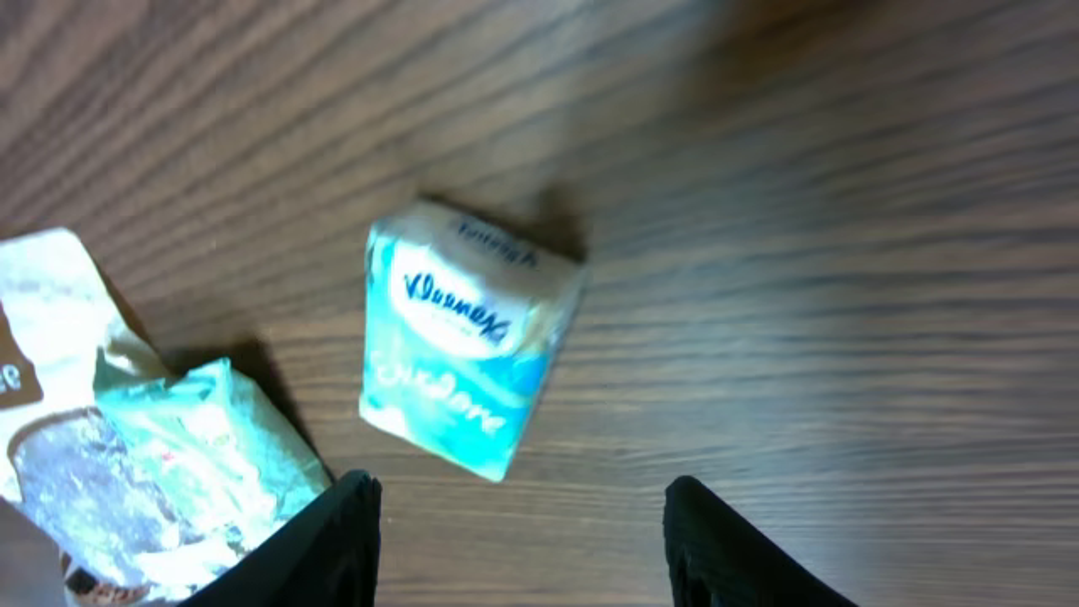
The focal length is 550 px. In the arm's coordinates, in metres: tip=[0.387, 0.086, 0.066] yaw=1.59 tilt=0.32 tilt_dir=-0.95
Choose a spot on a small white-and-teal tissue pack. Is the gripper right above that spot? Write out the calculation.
Small white-and-teal tissue pack: at (474, 294)
Going straight down, the gripper lands at: (604, 284)
Error right in the picture ≈ -0.028 m
Error up in the picture ≈ 0.010 m
Picture right, in the arm's axes = (cos(yaw), sin(yaw)) = (cos(1.59), sin(1.59)) = (-0.019, 1.000)
Picture up, in the arm's axes = (-sin(yaw), cos(yaw)) = (-1.000, -0.019)
Move = error right × picture right + error up × picture up = -0.028 × (-0.019, 1.000) + 0.010 × (-1.000, -0.019) = (-0.009, -0.028) m
Goal = tip + move = (0.387, 0.086) + (-0.009, -0.028) = (0.378, 0.058) m
Distance to move = √((-0.009)² + (-0.028)²) = 0.029 m
Lined up (within 0.02 m)? 0.029 ≥ 0.02, so no
